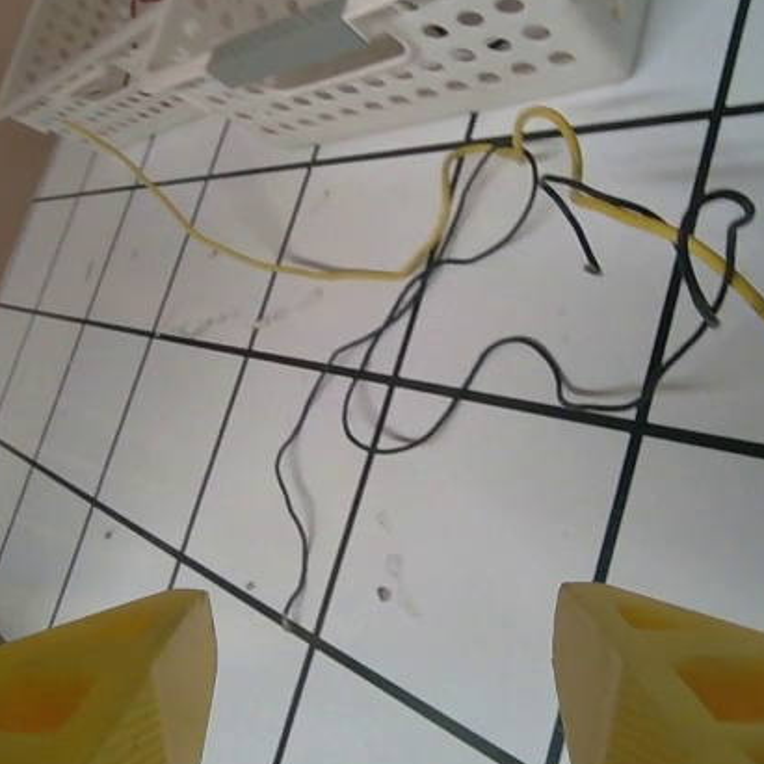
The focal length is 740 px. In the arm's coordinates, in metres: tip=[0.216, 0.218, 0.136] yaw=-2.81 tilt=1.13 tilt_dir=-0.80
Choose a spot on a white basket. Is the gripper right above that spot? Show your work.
White basket: at (482, 12)
Spot straight below the gripper: (736, 677)
Error right in the picture ≈ -0.008 m
Error up in the picture ≈ 0.185 m
Picture right, in the arm's axes = (cos(yaw), sin(yaw)) = (cos(-2.81), sin(-2.81)) = (-0.946, -0.326)
Picture up, in the arm's axes = (-sin(yaw), cos(yaw)) = (0.326, -0.946)
Move = error right * picture right + error up * picture up = -0.008 * (-0.946, -0.326) + 0.185 * (0.326, -0.946) = (0.068, -0.172) m
New position = tip + move = (0.216, 0.218) + (0.068, -0.172) = (0.284, 0.046) m
Length of the move = sqrt(0.068^2 + (-0.172)^2) = 0.185 m
Lined up (within 0.02 m)? 0.185 >= 0.02, so no
